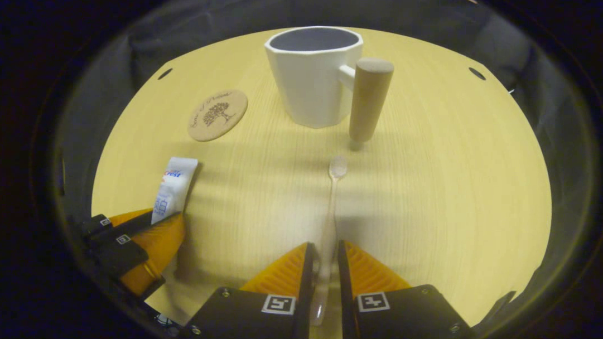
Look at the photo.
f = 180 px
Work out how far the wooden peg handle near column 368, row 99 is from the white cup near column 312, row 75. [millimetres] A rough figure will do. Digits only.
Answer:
51
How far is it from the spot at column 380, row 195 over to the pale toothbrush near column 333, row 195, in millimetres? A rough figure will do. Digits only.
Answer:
47
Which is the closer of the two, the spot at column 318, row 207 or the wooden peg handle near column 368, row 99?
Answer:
wooden peg handle near column 368, row 99
